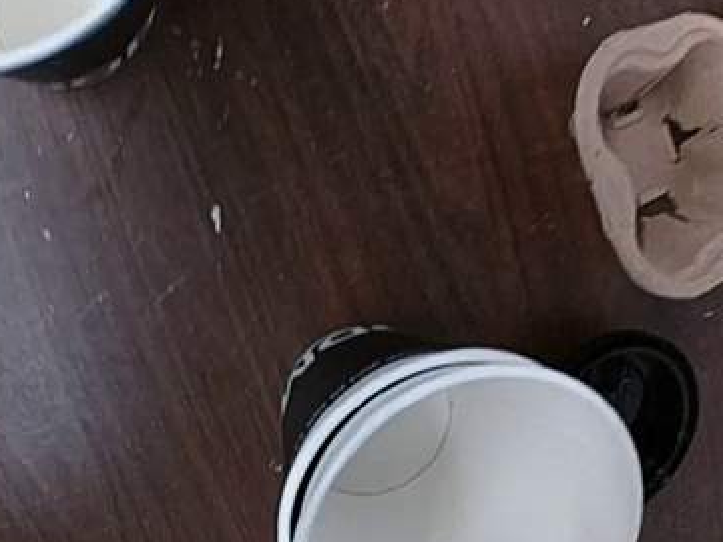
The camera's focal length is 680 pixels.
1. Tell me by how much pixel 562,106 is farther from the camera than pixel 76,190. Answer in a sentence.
Pixel 562,106 is 0.040 m farther back.
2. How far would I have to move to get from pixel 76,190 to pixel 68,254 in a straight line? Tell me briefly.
0.024 m
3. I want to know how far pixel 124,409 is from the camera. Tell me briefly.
About 0.243 m from the camera.
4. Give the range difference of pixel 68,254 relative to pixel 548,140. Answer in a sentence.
My estimate is -0.038 m.
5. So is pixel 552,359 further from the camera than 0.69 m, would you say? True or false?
False
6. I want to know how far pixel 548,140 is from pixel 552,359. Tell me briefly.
Best guess: 0.093 m.
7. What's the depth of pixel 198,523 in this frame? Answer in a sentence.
The depth is 0.254 m.
